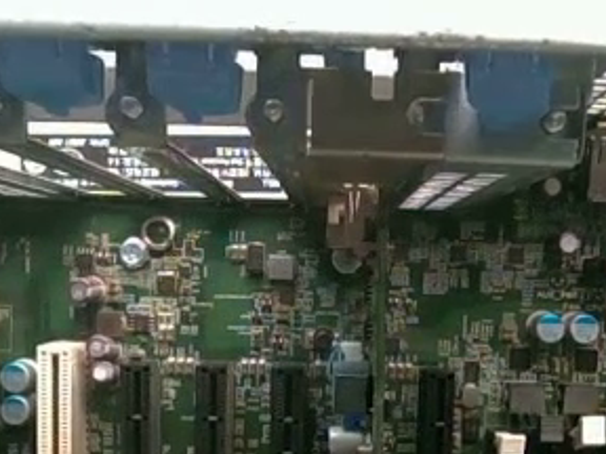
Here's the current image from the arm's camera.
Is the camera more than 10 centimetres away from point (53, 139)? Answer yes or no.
Yes
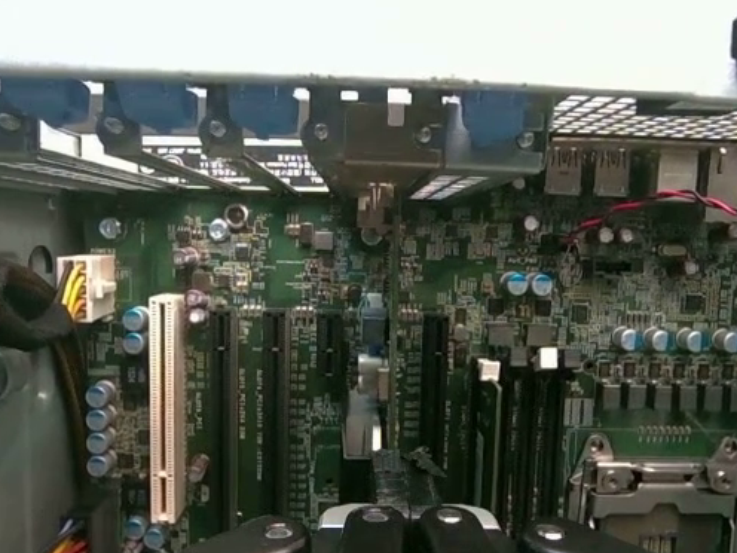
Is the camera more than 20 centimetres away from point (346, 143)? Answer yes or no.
No
